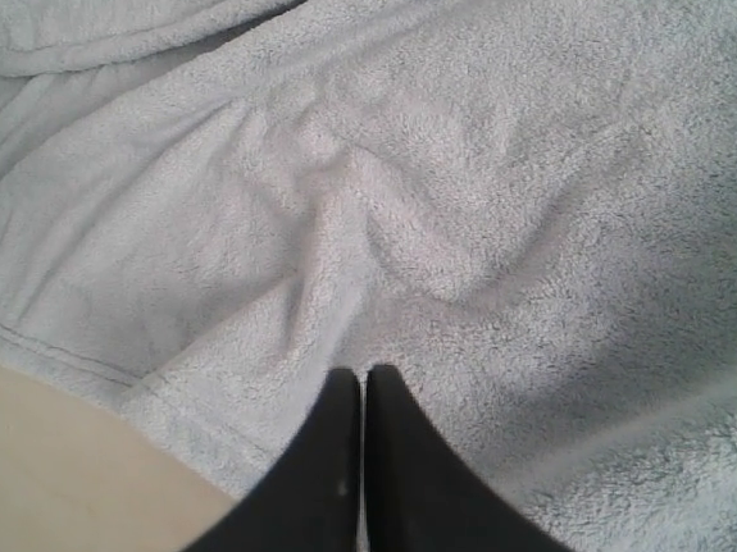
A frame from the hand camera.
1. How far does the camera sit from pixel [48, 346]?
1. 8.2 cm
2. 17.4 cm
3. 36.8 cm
3. 36.8 cm
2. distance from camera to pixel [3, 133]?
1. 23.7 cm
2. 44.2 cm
2. 44.2 cm
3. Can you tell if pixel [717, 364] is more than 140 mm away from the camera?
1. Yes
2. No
1. Yes
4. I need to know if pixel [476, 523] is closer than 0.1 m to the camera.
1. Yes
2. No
1. Yes
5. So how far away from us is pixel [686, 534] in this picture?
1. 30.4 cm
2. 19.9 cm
2. 19.9 cm
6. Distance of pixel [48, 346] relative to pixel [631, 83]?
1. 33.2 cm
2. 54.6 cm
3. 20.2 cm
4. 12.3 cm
1. 33.2 cm
